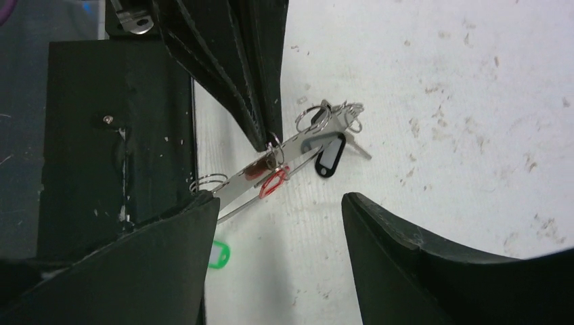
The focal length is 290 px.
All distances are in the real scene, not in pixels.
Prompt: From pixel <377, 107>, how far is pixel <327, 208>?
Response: Around 12.1 cm.

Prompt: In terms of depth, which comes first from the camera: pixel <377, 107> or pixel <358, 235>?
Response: Pixel <358, 235>.

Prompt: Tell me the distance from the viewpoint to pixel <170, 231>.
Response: Around 9.1 cm.

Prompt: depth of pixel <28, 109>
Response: Around 27.4 cm.

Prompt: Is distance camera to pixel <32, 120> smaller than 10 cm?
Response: No.

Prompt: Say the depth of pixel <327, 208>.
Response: Around 28.2 cm.

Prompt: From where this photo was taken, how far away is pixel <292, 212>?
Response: Around 27.8 cm.

